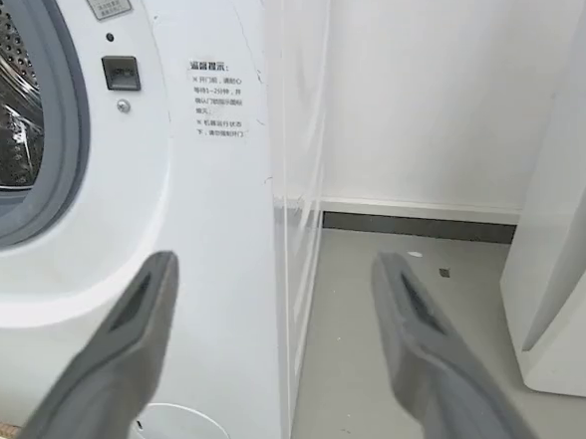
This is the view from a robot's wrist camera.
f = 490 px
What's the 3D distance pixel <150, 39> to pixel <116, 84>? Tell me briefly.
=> Straight-line distance, pixel <150, 39> to pixel <116, 84>: 4.1 cm.
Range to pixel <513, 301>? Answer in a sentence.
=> Pixel <513, 301> lies at roughly 71.3 cm from the camera.
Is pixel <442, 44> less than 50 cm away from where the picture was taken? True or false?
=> false
